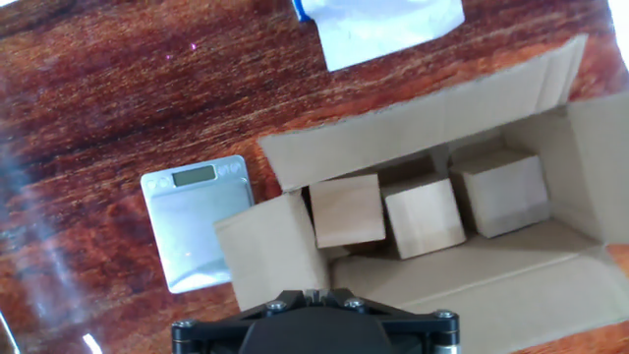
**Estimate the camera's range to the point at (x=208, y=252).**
0.451 meters

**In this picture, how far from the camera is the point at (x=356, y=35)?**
0.434 meters

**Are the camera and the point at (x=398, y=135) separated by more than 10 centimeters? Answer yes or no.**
Yes

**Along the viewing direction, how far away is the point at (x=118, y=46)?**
0.441 meters

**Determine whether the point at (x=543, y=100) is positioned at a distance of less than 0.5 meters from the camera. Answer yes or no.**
Yes

